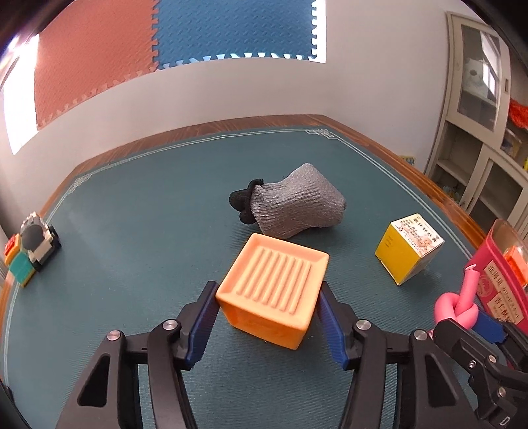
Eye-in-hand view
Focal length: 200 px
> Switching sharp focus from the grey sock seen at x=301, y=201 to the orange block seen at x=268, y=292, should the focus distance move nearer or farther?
nearer
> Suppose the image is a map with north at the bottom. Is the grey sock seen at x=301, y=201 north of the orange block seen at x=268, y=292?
no
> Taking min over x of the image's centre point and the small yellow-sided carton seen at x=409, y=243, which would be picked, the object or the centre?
the centre
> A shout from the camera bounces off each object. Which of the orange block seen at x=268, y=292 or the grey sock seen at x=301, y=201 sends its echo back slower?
the grey sock
